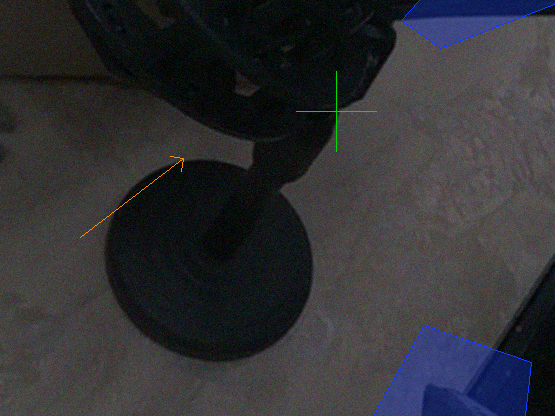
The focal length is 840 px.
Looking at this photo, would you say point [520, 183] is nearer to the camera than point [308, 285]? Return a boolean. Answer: false
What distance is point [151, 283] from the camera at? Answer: about 16.2 inches
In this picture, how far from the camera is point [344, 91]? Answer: about 9.0 inches
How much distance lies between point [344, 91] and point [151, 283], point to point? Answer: about 8.2 inches
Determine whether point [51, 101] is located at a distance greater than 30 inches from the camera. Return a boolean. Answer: false
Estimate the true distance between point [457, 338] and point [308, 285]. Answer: about 3.7 inches
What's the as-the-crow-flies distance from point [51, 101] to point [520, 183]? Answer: about 11.4 inches
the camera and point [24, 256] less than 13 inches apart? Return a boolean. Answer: false
